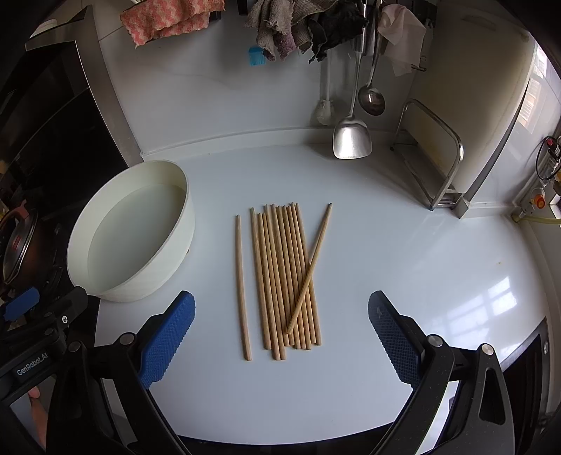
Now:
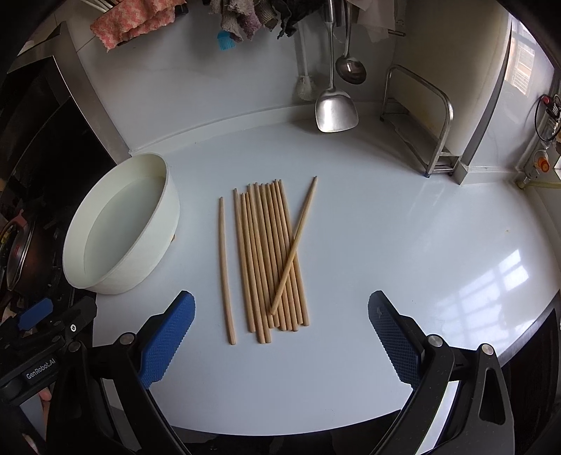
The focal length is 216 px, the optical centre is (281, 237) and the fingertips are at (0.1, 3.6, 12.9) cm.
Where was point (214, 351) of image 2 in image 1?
[229, 365]
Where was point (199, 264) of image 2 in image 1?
[214, 279]
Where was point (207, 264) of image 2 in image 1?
[223, 280]
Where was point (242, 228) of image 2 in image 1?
[259, 248]
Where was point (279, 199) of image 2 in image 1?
[296, 223]
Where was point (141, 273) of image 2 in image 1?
[153, 285]
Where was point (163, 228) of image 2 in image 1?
[179, 242]
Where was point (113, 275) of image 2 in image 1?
[126, 286]
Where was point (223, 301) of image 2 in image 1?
[240, 318]
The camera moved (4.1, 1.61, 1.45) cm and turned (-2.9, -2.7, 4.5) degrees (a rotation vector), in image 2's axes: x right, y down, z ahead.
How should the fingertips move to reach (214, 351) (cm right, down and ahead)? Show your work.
Match in image 1: (229, 365)
Lens distortion: too large to triangulate
Depth ~ 23.6 cm
Right of the camera ~ -8.5 cm
Down from the camera ~ 14.4 cm
Offset = (right, down, depth) - fingertips = (-8.5, 14.4, 23.6) - (0.1, 3.6, 12.9) = (-8.6, 10.8, 10.7) cm
Between the fingers? no
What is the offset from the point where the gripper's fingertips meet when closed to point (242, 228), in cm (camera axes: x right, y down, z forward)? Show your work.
Match in image 1: (259, 248)
Lens distortion: small
With the camera's turn undone = (259, 248) rotated by (2.9, 2.7, -4.5) degrees = (270, 238)
Disparity in x = 270 - 242 = 28 px
Pixels from centre = 270 - 281 = -11 px
Depth = (focal length * move right - pixels from centre * move ahead) / disparity = (216 * 4.1 - (-11) * 1.45) / 28 = (885.6 - (-15.95)) / 28 = 901.55 / 28 = 32.2 cm
Right of the camera ~ -6.0 cm
Down from the camera ~ -1.4 cm
Offset = (right, down, depth) - fingertips = (-6.0, -1.4, 32.2) - (0.1, 3.6, 12.9) = (-6.1, -5.0, 19.3) cm
Between the fingers? no
